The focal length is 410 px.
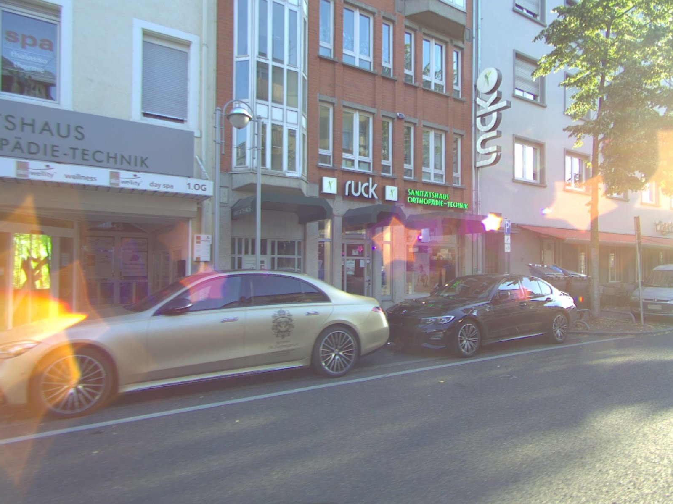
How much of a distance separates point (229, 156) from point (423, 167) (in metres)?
6.37

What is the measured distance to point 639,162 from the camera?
9434mm

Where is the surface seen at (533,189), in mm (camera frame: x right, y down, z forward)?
(7666, -2337, 16401)

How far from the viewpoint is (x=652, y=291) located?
12.9m

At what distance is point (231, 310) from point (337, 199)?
6.64 m

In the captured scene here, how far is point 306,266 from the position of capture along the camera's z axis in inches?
423

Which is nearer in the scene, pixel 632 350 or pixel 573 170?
pixel 632 350

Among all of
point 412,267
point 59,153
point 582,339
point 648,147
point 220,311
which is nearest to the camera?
point 220,311

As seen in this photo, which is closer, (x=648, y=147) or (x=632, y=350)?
(x=632, y=350)

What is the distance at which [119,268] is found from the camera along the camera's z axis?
1326 centimetres

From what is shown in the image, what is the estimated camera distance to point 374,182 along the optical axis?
1206 centimetres

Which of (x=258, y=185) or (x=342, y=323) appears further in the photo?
(x=258, y=185)

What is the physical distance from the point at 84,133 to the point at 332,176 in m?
5.82

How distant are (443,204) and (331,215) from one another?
4353mm

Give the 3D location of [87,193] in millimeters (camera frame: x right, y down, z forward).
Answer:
(-4746, -1068, 7757)

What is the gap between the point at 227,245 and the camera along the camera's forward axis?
31.5ft

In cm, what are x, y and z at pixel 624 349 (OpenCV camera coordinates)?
(513, 168, 754)

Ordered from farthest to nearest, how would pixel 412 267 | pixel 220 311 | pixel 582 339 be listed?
pixel 412 267
pixel 582 339
pixel 220 311

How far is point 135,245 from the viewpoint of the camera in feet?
44.4

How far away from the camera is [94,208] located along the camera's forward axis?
810 cm

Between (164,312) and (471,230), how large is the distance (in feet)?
38.1

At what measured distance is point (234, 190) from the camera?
381 inches

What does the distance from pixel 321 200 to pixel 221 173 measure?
2422mm
